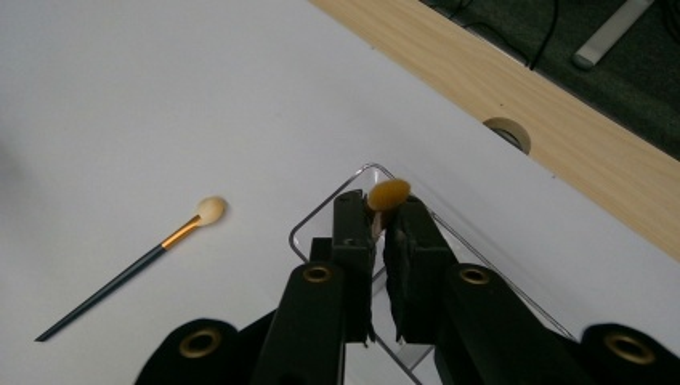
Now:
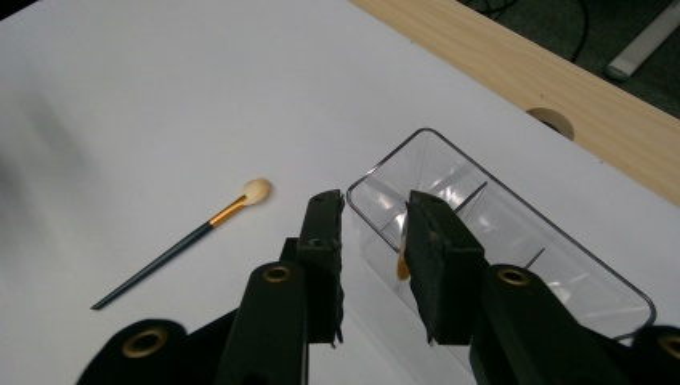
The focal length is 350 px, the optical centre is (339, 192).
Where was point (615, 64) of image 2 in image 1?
[581, 53]
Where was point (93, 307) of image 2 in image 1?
[38, 339]
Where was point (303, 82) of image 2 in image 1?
[260, 91]
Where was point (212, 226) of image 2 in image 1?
[164, 249]
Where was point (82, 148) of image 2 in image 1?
[21, 163]
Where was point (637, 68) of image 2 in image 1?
[602, 56]
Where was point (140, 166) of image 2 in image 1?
[86, 183]
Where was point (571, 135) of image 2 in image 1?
[528, 146]
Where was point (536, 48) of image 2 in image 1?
[497, 54]
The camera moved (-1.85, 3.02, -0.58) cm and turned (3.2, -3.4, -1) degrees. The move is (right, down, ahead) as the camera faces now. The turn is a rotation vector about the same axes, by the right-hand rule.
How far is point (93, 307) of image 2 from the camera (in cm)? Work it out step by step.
Same point in image 1: (38, 339)
Lens distortion: small
Without the rotation = (38, 339) rotated by (-3.2, 3.4, 1) degrees = (63, 350)
Parallax in y = 350 - 307 = 43 px
Pixels from centre = 350 - 192 = 158 px
Depth = (focal length · move down - pixels from centre · move ahead) / parallax = (350 · 3.02 - 158 · (-0.58)) / 43 = (1057 - (-91.64)) / 43 = 1148.64 / 43 = 26.7 cm
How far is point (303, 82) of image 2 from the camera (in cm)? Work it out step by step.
Same point in image 1: (260, 91)
Lens distortion: small
Without the rotation = (260, 91) rotated by (-3.2, 3.4, 1) degrees = (284, 112)
Parallax in y = 112 - 82 = 30 px
Pixels from centre = 112 - 192 = -80 px
Depth = (focal length · move down - pixels from centre · move ahead) / parallax = (350 · 3.02 - (-80) · (-0.58)) / 30 = (1057 - 46.4) / 30 = 1010.6 / 30 = 33.7 cm
